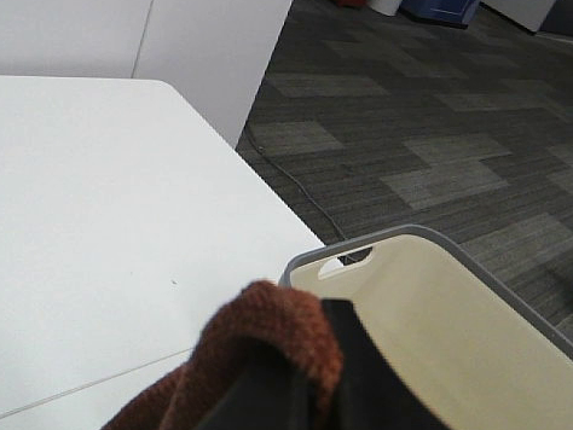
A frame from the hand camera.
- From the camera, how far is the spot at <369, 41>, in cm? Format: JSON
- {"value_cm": 482.6}
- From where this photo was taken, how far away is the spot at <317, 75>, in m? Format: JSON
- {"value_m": 3.810}
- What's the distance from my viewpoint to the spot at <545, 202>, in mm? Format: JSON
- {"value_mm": 3475}
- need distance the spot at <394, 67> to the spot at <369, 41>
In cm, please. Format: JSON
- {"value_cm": 43.0}
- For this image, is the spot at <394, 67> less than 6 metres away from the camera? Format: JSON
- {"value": true}
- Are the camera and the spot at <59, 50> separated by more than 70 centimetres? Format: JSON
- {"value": true}
